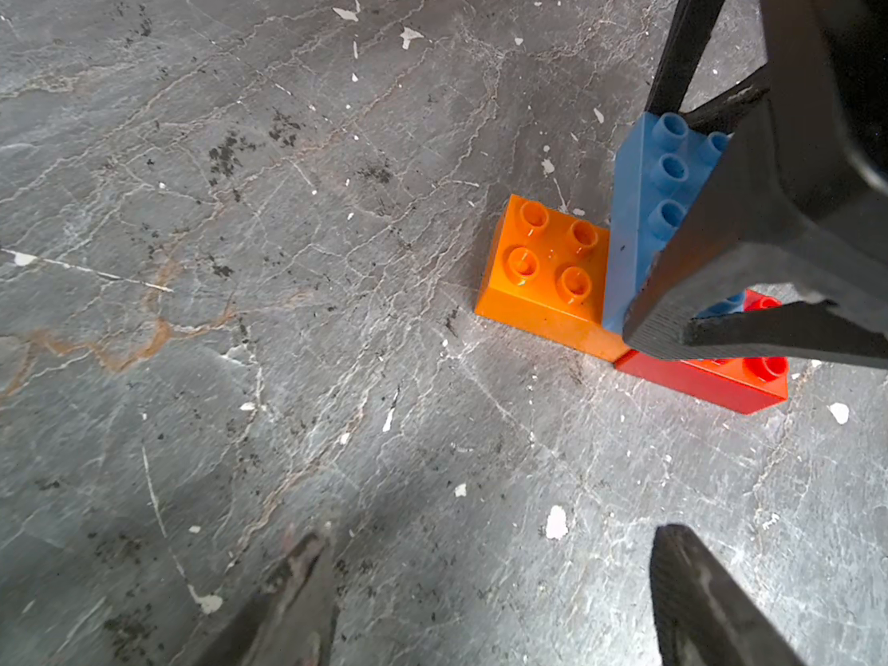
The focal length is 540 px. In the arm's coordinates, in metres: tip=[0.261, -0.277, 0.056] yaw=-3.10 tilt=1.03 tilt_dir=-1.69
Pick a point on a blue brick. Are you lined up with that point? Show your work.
Blue brick: at (667, 157)
Spot straight below the gripper: (452, 582)
Gap right in the image ≈ 0.050 m
Gap up in the image ≈ 0.100 m
Image right, in the arm's axes = (cos(yaw), sin(yaw)) = (cos(-3.10), sin(-3.10)) = (-0.999, -0.042)
Image up, in the arm's axes = (-sin(yaw), cos(yaw)) = (0.042, -0.999)
Move = gap right * image right + gap up * image up = 0.050 * (-0.999, -0.042) + 0.100 * (0.042, -0.999) = (-0.046, -0.102) m
New position = tip + move = (0.261, -0.277) + (-0.046, -0.102) = (0.215, -0.379) m
Distance to move = sqrt((-0.046)^2 + (-0.102)^2) = 0.112 m
Lined up (within 0.02 m)? 0.112 >= 0.02, so no
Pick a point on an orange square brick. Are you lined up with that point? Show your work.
Orange square brick: at (544, 277)
Spot straight below the gripper: (452, 582)
Gap right in the image ≈ 0.020 m
Gap up in the image ≈ 0.072 m
Image right, in the arm's axes = (cos(yaw), sin(yaw)) = (cos(-3.10), sin(-3.10)) = (-0.999, -0.042)
Image up, in the arm's axes = (-sin(yaw), cos(yaw)) = (0.042, -0.999)
Move = gap right * image right + gap up * image up = 0.020 * (-0.999, -0.042) + 0.072 * (0.042, -0.999) = (-0.017, -0.073) m
New position = tip + move = (0.261, -0.277) + (-0.017, -0.073) = (0.244, -0.350) m
Distance to move = sqrt((-0.017)^2 + (-0.073)^2) = 0.075 m
Lined up (within 0.02 m)? 0.075 >= 0.02, so no
